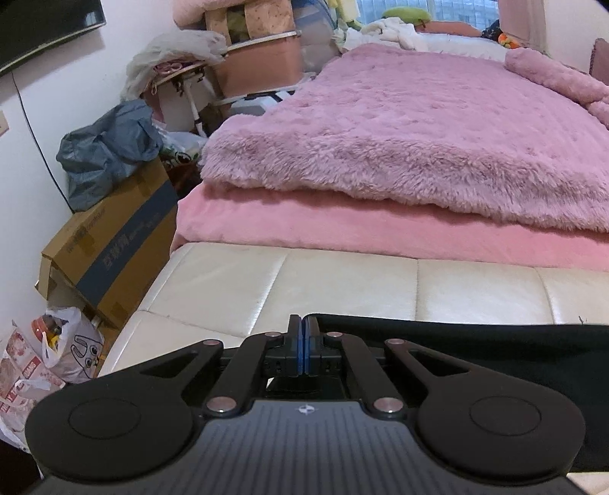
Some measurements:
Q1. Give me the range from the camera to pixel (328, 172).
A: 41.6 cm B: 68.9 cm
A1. A

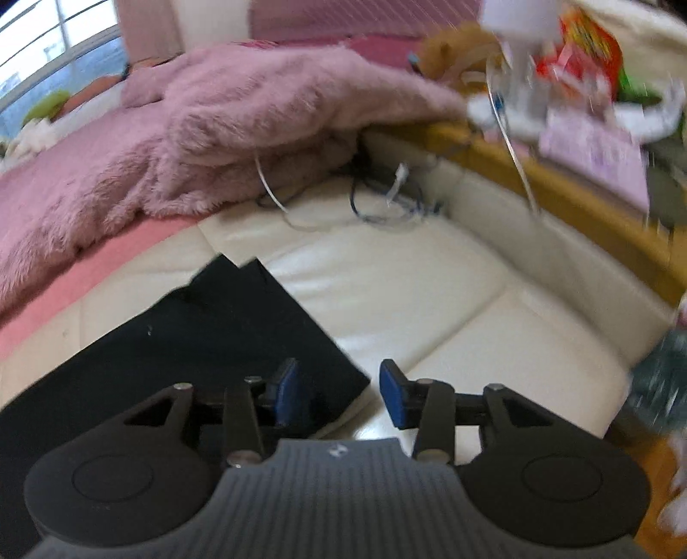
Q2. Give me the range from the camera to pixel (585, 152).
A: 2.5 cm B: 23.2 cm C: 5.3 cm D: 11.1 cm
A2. B

